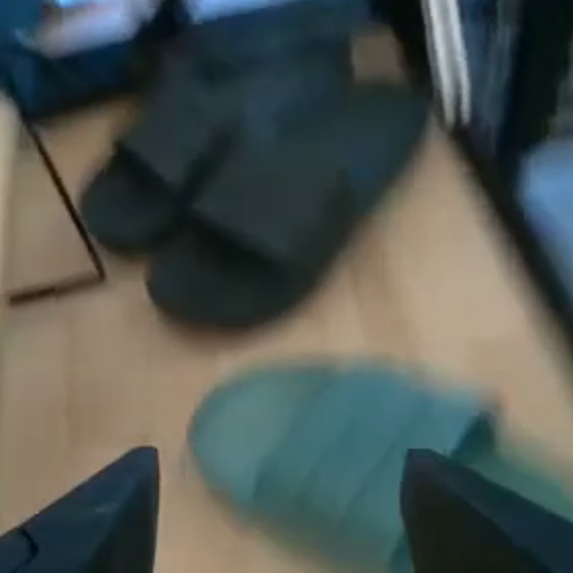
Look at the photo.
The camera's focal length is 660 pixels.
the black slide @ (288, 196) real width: 8.7 cm.
